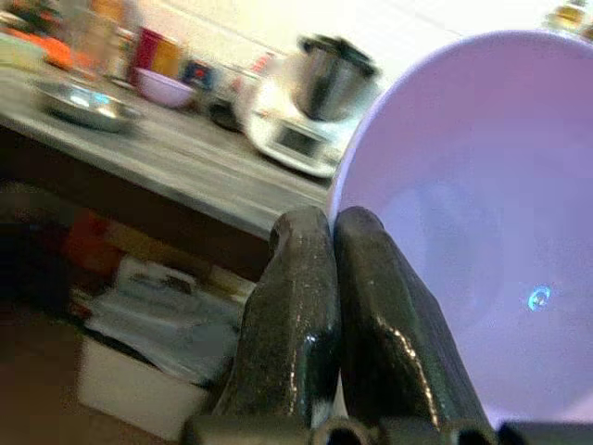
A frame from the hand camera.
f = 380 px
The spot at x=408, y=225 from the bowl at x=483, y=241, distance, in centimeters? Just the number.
3.3

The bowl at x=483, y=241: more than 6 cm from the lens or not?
yes

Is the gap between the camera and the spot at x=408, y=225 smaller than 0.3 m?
yes

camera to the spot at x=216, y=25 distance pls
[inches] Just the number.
42.6

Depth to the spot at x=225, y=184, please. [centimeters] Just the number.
55.6

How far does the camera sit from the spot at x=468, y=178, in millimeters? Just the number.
138

